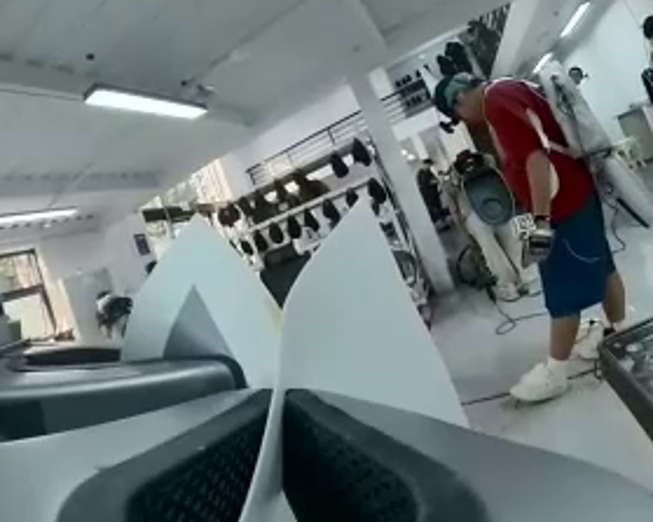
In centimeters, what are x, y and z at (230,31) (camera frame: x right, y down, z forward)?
(-73.6, -182.0, 238.4)

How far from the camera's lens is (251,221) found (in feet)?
12.635

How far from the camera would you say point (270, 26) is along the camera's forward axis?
96.19 inches

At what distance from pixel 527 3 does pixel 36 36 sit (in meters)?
5.226

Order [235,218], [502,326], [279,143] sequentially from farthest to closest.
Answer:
[279,143] → [235,218] → [502,326]

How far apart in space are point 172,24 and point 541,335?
3.184m

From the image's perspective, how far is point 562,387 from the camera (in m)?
1.461

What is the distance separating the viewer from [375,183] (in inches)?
130.99

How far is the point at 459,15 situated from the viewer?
313.1 cm

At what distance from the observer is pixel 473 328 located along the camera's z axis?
258.3cm

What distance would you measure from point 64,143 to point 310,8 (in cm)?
271.0

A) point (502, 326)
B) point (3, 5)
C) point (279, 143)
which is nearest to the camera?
point (3, 5)

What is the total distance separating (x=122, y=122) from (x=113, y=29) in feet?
4.646

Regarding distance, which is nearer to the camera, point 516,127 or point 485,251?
point 516,127

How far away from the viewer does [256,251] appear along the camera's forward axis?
3.830 m

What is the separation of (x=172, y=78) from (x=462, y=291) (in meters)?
3.437

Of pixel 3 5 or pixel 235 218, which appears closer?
pixel 3 5

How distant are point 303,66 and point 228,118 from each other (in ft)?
3.405

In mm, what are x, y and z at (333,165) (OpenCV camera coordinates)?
(80, -955, 3443)

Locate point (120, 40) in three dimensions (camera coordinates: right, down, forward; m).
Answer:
(-1.408, -1.508, 1.904)

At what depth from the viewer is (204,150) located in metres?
4.231

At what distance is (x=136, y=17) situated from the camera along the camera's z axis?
176.8 centimetres

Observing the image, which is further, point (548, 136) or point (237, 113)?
point (237, 113)
